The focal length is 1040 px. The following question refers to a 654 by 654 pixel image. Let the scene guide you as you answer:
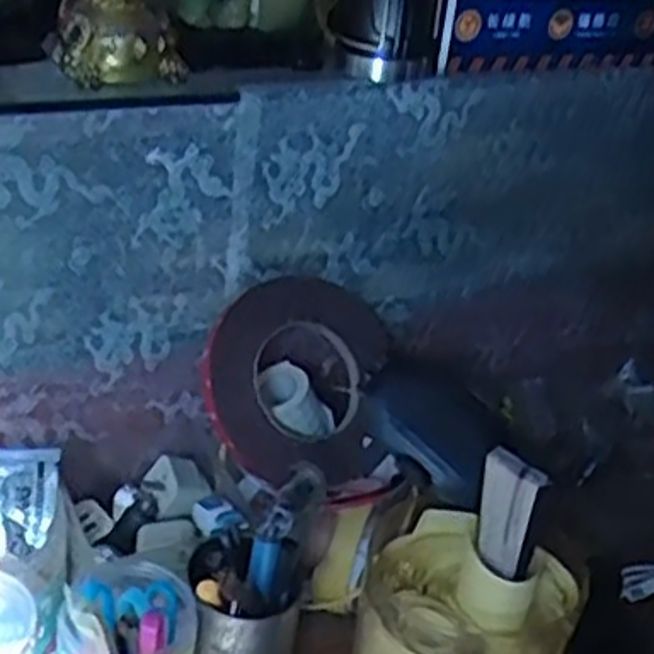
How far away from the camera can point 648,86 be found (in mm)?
780

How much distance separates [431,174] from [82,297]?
248mm

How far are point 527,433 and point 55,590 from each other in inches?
13.84

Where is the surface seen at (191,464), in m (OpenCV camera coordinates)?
(-0.089, 0.090, 0.681)

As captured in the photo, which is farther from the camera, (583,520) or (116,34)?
(583,520)

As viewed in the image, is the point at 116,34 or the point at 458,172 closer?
the point at 116,34

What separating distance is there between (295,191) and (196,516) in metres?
0.216

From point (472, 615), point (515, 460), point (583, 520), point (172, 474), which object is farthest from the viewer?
point (583, 520)

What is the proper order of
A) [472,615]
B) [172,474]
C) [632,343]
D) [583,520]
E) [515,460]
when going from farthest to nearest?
[632,343]
[583,520]
[172,474]
[472,615]
[515,460]

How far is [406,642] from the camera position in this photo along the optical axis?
23.01 inches

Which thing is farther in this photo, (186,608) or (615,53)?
(615,53)

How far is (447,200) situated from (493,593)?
10.67 inches

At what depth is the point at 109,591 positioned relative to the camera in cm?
56.9

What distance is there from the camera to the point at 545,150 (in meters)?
0.752

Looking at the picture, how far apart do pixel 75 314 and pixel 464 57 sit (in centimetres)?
30.7

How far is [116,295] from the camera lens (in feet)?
2.108

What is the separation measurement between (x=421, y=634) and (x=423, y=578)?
53 mm

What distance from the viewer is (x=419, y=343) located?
2.549ft

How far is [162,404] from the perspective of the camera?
69.7 cm

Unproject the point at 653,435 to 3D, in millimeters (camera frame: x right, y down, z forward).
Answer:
(239, 79, 767)

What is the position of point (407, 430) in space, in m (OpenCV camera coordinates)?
(0.048, 0.061, 0.618)

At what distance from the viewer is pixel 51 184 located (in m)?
0.590

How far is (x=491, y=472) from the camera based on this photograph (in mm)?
557
